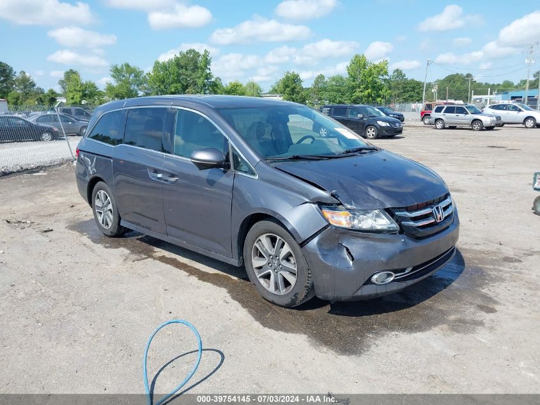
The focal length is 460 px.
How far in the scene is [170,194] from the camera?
4.86m

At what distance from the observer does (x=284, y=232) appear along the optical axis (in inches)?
150

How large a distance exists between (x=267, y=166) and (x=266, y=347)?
1548mm

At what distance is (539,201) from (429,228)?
4.30 meters

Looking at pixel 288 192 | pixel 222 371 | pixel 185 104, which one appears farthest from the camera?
pixel 185 104

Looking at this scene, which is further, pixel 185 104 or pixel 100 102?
pixel 100 102

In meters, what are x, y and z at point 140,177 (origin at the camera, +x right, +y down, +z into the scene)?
(-1.49, -0.29, 5.25)

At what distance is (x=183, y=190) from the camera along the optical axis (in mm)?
4691

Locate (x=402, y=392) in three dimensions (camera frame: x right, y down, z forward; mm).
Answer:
(840, 1199, 2883)

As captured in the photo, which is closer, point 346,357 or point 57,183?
point 346,357

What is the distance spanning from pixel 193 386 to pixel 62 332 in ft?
4.67

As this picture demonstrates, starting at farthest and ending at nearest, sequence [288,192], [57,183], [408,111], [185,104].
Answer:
[408,111], [57,183], [185,104], [288,192]

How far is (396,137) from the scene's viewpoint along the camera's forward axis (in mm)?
24406

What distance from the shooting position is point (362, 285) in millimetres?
3588

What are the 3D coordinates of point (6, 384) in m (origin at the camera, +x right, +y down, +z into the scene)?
(-1.78, 1.22, 3.07)

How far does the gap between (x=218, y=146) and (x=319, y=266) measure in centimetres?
163

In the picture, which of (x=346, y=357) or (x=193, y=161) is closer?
(x=346, y=357)

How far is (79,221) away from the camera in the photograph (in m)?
7.39

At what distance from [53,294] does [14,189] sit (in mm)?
7042

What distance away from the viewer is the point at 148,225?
5.36 metres

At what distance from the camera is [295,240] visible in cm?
375

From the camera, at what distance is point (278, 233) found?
3867 mm

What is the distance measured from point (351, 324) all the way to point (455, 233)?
1345 millimetres
